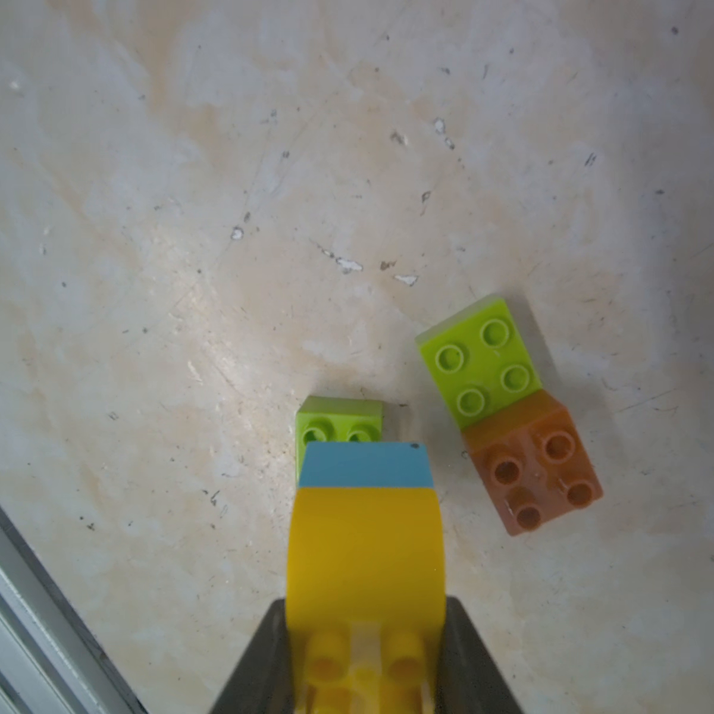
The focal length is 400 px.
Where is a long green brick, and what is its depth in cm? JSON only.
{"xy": [473, 350], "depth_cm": 13.6}
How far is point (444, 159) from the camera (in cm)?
13.9
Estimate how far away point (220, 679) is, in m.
0.204
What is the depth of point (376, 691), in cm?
7.6
